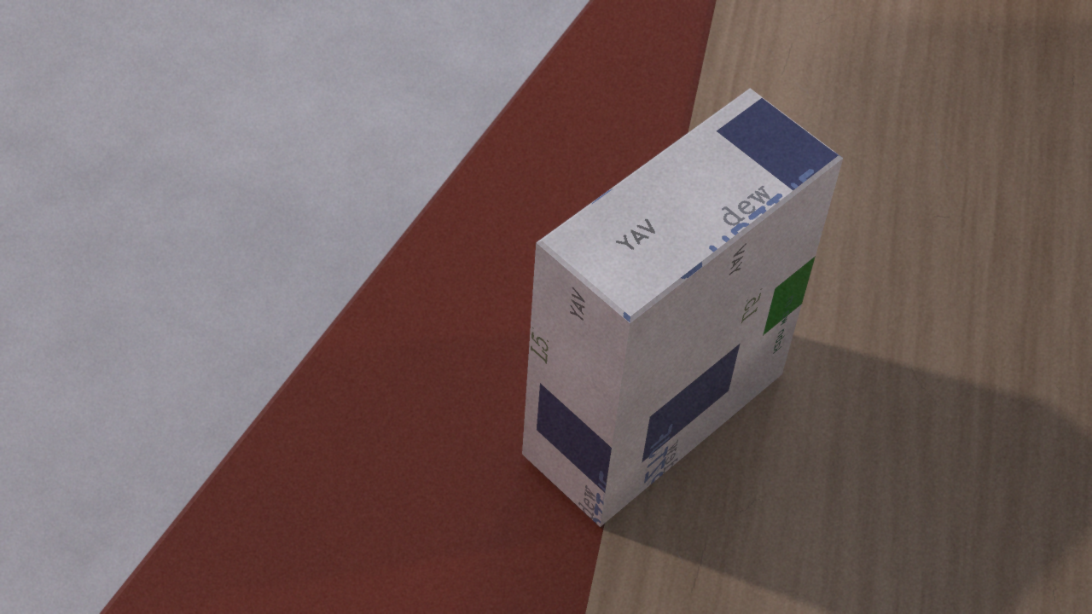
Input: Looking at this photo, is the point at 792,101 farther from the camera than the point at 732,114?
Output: Yes
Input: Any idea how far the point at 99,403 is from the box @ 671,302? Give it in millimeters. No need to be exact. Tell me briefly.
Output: Just about 984 mm.
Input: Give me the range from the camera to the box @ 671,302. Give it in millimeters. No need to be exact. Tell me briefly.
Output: About 347 mm from the camera.
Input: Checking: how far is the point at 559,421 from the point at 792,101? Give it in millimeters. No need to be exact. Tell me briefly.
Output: roughly 146 mm
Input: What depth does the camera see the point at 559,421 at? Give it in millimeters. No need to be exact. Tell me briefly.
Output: About 389 mm from the camera.
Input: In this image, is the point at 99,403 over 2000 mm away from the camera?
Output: No
